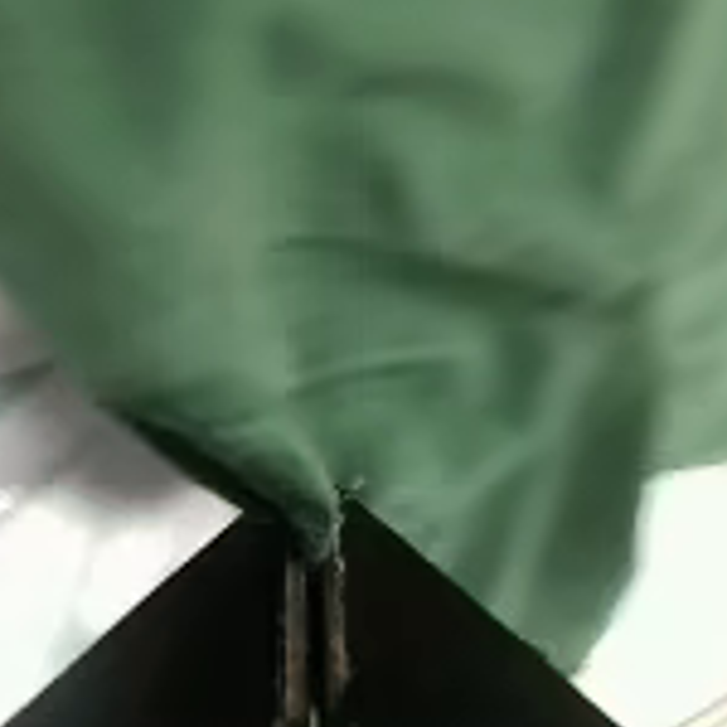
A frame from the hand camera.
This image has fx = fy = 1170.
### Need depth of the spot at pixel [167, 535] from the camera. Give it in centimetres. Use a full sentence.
Relative to the camera, the spot at pixel [167, 535] sits at a depth of 17.9 cm.

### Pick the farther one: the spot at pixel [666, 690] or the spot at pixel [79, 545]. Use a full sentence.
Comparing how far the spot at pixel [666, 690] and the spot at pixel [79, 545] are from the camera, the farther is the spot at pixel [666, 690].

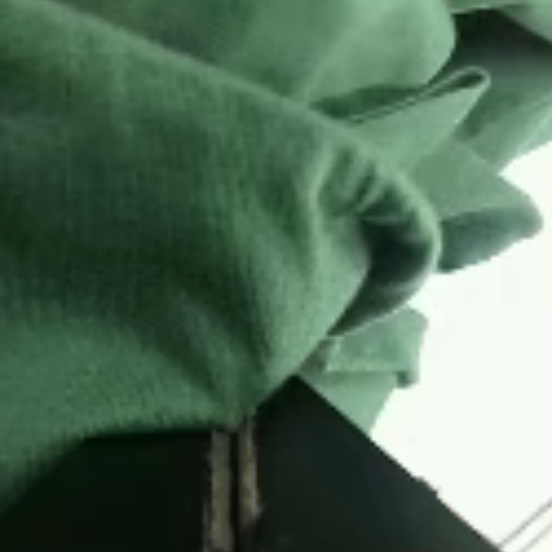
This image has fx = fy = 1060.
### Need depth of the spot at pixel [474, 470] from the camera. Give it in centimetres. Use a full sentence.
Relative to the camera, the spot at pixel [474, 470] sits at a depth of 38.7 cm.

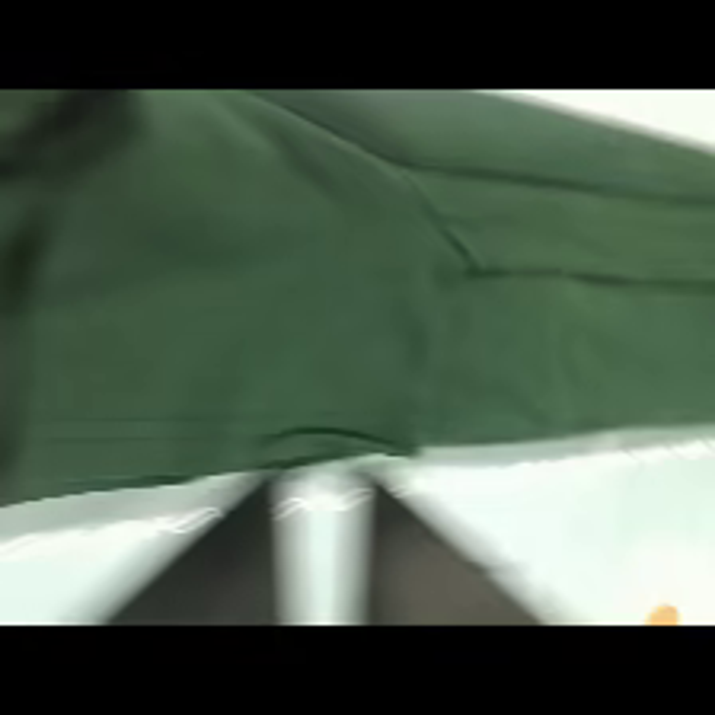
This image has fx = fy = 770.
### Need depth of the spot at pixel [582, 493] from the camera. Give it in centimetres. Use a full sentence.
Relative to the camera, the spot at pixel [582, 493] sits at a depth of 42.1 cm.

